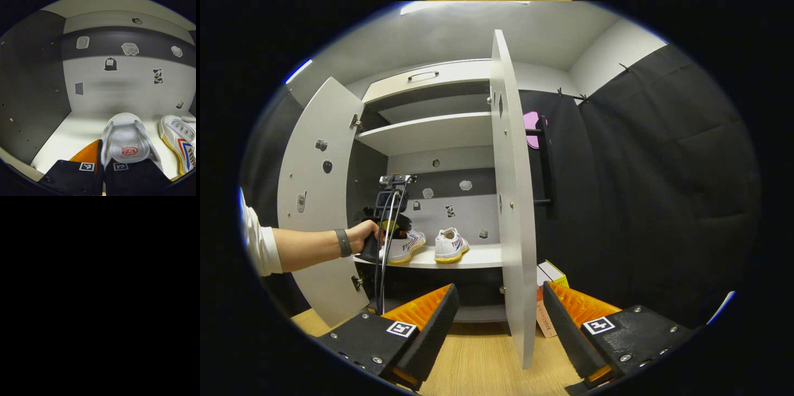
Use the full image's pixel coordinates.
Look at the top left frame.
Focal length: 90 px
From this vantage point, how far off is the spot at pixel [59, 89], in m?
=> 0.238 m
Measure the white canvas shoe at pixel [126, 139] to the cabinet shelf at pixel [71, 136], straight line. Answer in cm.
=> 13.5 cm
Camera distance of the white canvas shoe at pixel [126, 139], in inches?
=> 5.2 in
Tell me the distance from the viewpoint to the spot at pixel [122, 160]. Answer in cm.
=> 7.3 cm
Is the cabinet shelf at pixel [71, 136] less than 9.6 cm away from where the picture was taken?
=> No
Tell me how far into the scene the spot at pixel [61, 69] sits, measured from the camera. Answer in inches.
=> 9.3 in
